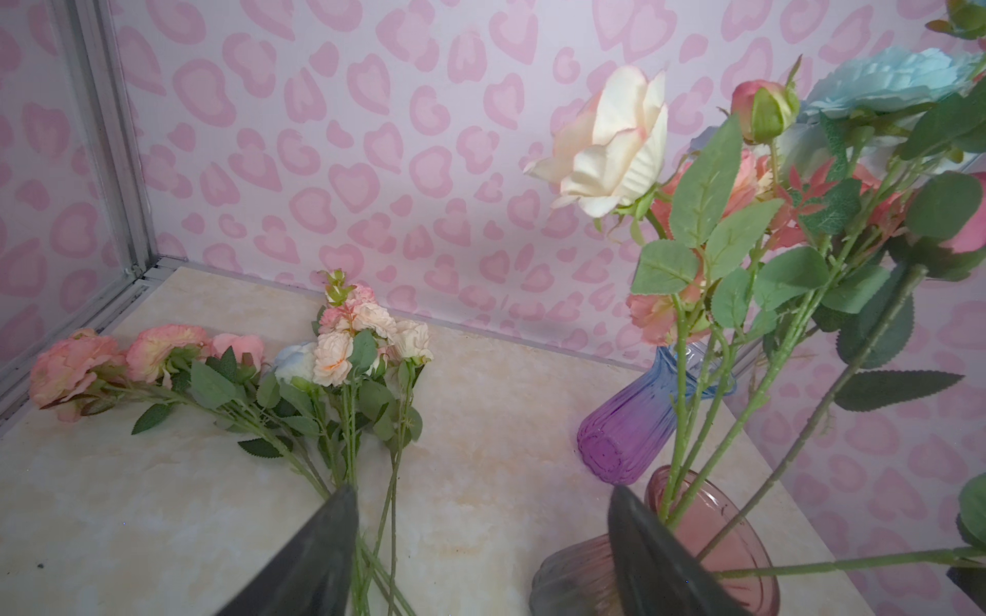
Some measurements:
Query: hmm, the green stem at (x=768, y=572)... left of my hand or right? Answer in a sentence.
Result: I'd say right.
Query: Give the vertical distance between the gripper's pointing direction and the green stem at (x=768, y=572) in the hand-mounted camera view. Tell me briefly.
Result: Estimate: 172 millimeters down.
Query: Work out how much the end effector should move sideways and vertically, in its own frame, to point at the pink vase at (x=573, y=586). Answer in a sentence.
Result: Move 90 millimeters right and 278 millimeters down.
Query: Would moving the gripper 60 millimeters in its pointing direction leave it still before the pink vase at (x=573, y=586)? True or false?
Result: True
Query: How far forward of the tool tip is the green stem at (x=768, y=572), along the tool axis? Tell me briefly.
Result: Something like 73 millimeters.
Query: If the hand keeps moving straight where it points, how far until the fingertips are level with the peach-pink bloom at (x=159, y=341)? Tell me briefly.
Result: 263 millimeters from the fingertips.
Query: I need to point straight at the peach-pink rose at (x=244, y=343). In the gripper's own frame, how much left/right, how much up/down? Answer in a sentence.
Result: It's 284 millimeters left and 139 millimeters down.
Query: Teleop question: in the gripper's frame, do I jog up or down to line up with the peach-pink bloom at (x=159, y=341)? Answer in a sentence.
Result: Shift down.
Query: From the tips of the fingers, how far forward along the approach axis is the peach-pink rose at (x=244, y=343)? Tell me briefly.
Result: Approx. 303 millimeters.
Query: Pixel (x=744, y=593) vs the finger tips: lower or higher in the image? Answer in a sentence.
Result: Pixel (x=744, y=593) is lower in the image.
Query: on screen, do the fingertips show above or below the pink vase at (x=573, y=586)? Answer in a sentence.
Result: In the photo, the fingertips are above the pink vase at (x=573, y=586).
